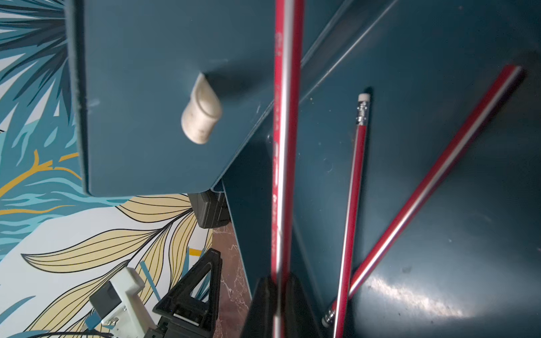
- pixel (144, 336) camera distance: 24.3cm
- greater camera distance (pixel (61, 305), pixel (197, 265)): pixel (61, 305)
- pixel (432, 269) distance from viewpoint: 12.2cm
- d(pixel (61, 305), pixel (161, 0)): 63.8cm
- estimated depth of pixel (403, 315): 13.6cm
- pixel (161, 0) depth estimate: 6.3cm
- pixel (125, 53) distance from viewpoint: 7.3cm
